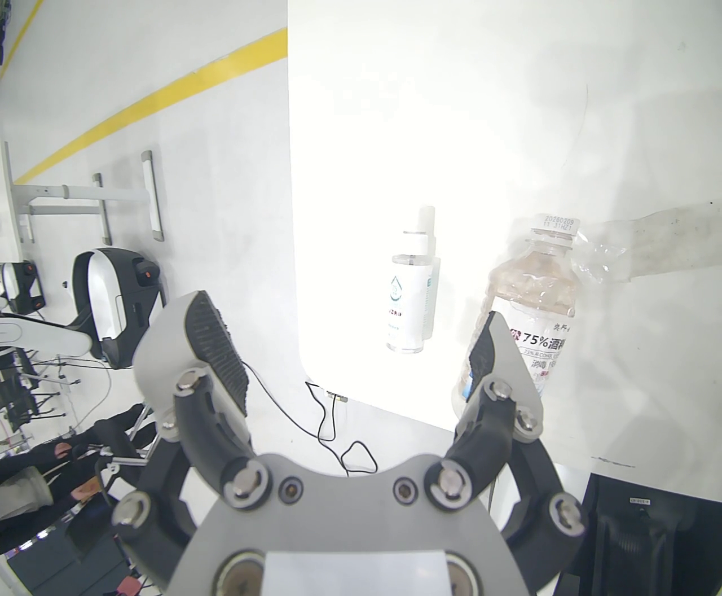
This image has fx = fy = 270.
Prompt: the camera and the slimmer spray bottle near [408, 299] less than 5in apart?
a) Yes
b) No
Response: b

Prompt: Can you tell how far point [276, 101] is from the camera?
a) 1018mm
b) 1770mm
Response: a

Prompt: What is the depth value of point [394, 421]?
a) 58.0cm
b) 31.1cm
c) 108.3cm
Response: c

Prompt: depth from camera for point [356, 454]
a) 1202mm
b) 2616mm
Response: a

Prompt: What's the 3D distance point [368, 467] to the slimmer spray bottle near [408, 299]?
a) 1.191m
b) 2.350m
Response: a

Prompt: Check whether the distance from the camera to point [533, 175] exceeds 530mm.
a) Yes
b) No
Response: b

